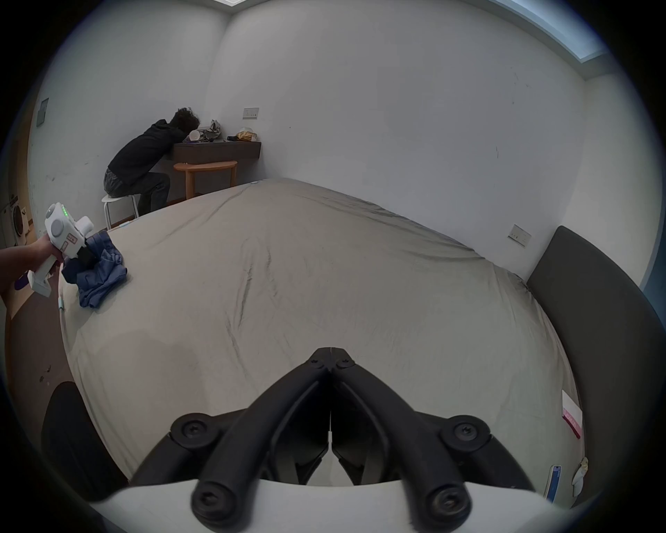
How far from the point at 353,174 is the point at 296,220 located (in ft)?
2.15

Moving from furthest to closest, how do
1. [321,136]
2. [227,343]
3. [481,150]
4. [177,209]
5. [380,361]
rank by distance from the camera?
[321,136], [481,150], [177,209], [380,361], [227,343]

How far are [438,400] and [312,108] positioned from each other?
157.5 cm

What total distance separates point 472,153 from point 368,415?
1330 mm

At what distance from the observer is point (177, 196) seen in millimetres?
1594

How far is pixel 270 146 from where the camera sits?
130.3cm

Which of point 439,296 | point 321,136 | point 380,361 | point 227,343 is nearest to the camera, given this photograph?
point 227,343

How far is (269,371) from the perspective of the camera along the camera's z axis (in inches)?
11.24

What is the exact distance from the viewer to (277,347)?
0.33 metres

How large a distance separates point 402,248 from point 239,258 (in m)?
0.62

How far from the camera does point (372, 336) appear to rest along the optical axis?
15.53 inches

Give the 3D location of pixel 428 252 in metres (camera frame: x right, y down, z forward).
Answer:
(0.432, -0.066, 0.827)

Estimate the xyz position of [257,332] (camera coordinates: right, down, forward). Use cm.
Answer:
(-14.1, 12.3, 34.1)

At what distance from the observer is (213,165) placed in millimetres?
960

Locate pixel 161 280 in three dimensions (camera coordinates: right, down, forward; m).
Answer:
(-0.416, 0.033, 0.357)

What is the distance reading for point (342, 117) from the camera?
3.370 feet

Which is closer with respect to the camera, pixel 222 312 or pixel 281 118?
pixel 222 312

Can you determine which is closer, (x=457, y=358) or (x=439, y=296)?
(x=457, y=358)

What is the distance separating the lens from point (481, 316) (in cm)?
52.9

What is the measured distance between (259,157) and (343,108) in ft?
2.56

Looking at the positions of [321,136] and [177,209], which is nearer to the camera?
[177,209]

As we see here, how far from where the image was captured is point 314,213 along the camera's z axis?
0.88 m

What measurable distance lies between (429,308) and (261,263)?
0.48 meters
